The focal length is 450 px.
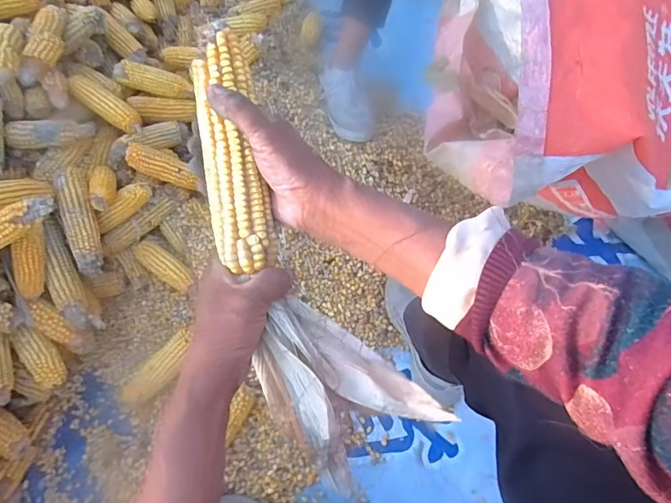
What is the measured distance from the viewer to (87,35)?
31.69 inches

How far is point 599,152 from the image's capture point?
1.541 ft

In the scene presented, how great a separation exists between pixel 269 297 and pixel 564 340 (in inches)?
7.70

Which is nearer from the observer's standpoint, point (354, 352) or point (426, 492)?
point (354, 352)

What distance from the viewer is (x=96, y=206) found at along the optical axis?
0.71 metres

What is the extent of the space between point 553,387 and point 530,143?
0.924ft

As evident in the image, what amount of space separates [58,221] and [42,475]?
0.42 metres

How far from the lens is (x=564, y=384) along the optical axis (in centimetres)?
28.3

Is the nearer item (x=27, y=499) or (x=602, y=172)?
(x=602, y=172)

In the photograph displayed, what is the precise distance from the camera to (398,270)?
0.33 meters

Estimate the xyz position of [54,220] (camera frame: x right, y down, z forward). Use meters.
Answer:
(-0.458, -0.051, 0.733)

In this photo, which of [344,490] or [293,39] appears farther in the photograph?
[293,39]

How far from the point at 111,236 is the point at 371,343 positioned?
1.612 ft

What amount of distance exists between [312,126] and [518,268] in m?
0.66

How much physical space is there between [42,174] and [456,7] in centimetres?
71.2

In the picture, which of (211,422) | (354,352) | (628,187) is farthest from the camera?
(628,187)

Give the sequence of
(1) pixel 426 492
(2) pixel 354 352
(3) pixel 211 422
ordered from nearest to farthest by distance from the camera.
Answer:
(3) pixel 211 422 < (2) pixel 354 352 < (1) pixel 426 492

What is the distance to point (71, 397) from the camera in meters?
0.78

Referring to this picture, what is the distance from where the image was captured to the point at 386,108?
0.92 metres

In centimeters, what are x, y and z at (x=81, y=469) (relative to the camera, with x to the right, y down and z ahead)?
(-42.2, 36.3, 74.7)

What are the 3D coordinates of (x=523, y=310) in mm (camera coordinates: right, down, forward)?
(119, 38, 285)

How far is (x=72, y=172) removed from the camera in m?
0.72

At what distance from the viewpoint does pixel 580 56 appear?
0.46 meters
